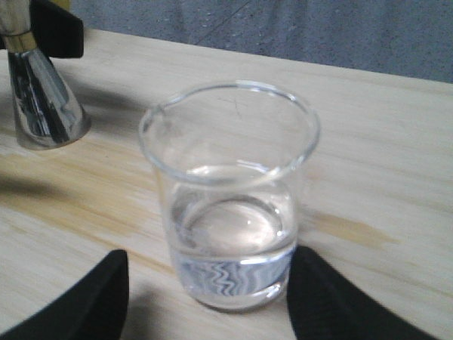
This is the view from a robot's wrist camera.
**To have my jaws aim straight at the jigger, which way in my camera view: up or down?**
Move the hand up.

**The jigger, left of the hand or right of it?**
I'd say left.

**how far ahead along the gripper direction is the jigger**
0.092m more.

